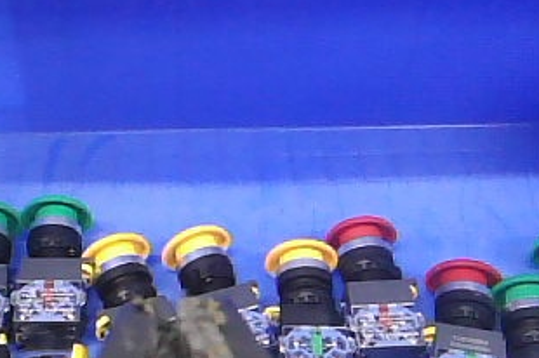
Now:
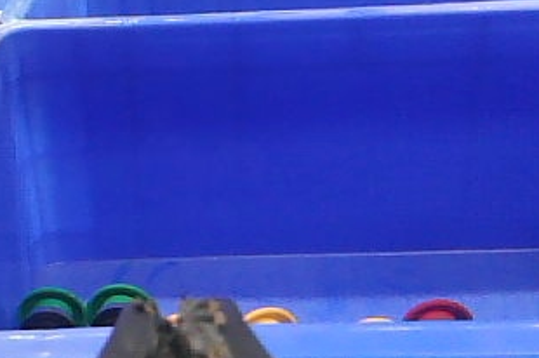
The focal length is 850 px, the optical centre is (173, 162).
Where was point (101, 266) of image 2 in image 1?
[35, 138]
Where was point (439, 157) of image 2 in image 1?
[385, 44]
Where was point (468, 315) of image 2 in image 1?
[393, 232]
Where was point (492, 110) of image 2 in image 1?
[446, 1]
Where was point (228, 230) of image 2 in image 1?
[165, 107]
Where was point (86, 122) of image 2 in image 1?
[12, 7]
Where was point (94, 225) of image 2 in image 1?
[26, 101]
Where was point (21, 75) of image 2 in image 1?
out of view
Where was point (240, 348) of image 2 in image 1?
on the gripper
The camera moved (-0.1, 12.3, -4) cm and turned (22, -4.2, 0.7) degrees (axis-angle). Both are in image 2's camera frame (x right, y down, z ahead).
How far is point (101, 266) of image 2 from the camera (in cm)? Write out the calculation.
Match in image 1: (35, 138)
Lens distortion: small
Corrected for the turn = (35, 138) rotated by (-22, 4.2, -0.7) degrees = (94, 478)
Parallax in y = 478 - 266 = 212 px
Pixels from centre = 478 - 162 = 316 px
Depth = (focal length * move down - pixels from centre * move ahead) / parallax = (850 * 12.3 - 316 * (-4)) / 212 = (10455 - (-1264)) / 212 = 11719 / 212 = 55.3 cm
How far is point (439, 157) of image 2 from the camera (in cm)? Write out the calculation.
Match in image 1: (385, 44)
Lens distortion: small
Corrected for the turn = (385, 44) rotated by (-22, 4.2, -0.7) degrees = (459, 373)
Parallax in y = 373 - 157 = 216 px
Pixels from centre = 373 - 162 = 211 px
Depth = (focal length * move down - pixels from centre * move ahead) / parallax = (850 * 12.3 - 211 * (-4)) / 216 = (10455 - (-844)) / 216 = 11299 / 216 = 52.3 cm
